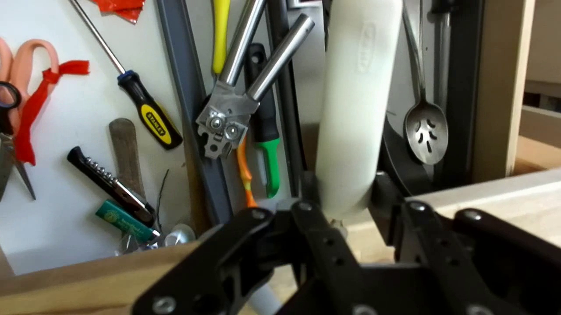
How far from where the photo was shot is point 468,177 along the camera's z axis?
1.408 feet

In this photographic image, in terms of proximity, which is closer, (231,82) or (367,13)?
(367,13)

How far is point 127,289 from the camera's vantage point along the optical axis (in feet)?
0.769

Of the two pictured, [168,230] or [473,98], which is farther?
[168,230]

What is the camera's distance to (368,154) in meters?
0.154

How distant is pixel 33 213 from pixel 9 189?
38 mm

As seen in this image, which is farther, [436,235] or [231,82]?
[231,82]

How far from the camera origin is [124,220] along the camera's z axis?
1.318ft

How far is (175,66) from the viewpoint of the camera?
32.2cm

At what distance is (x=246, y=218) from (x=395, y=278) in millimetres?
53

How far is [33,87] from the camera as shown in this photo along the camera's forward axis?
0.349 metres

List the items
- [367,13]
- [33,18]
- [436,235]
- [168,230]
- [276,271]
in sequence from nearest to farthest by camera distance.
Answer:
[436,235], [367,13], [276,271], [33,18], [168,230]

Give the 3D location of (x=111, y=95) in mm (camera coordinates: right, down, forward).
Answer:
(-196, -73, 369)

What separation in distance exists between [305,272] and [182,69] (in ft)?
0.939

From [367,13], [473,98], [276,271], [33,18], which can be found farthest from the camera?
[473,98]

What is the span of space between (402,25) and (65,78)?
39.5 centimetres

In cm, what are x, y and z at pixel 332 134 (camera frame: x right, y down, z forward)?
(2.4, -1.2, 15.2)

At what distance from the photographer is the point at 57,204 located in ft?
1.308

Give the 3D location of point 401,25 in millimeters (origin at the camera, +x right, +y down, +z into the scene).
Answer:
(144, -162, 391)

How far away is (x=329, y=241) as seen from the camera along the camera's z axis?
0.319 feet

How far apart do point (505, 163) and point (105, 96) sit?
0.473 meters

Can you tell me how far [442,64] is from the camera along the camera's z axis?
0.406 m

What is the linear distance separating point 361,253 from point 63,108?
1.165 feet
